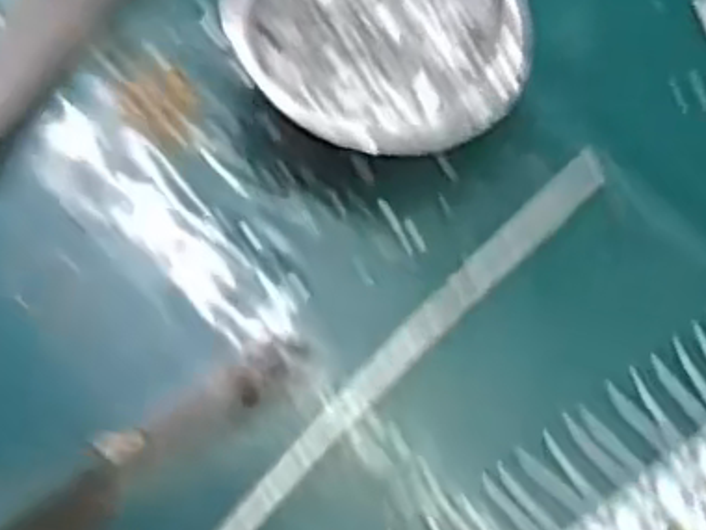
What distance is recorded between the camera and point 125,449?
325mm

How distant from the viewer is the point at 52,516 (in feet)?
1.000

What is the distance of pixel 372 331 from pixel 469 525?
0.091 metres

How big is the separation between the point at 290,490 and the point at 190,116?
182mm

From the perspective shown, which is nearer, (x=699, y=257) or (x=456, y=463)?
(x=456, y=463)

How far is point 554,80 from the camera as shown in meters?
0.538

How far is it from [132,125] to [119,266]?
0.228 feet

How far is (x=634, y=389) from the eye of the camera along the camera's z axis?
18.50 inches

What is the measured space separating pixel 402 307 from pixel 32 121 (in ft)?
0.610

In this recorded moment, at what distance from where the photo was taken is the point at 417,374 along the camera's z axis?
46.5 centimetres

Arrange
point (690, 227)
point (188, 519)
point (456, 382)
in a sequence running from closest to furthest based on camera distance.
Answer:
point (188, 519) < point (456, 382) < point (690, 227)

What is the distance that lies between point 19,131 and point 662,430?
0.307 m

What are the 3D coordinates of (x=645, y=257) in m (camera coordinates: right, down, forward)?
(0.128, -0.003, 0.500)

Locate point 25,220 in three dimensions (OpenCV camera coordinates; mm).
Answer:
(-145, -20, 481)

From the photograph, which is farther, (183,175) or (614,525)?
(183,175)

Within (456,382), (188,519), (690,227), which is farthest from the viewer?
(690,227)

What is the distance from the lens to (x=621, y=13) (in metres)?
0.557

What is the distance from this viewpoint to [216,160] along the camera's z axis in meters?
0.502

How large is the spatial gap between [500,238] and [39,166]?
207 millimetres

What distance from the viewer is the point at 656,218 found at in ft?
1.671

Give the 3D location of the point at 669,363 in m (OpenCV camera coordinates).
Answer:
(0.133, 0.042, 0.476)

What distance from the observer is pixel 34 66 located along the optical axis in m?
0.505
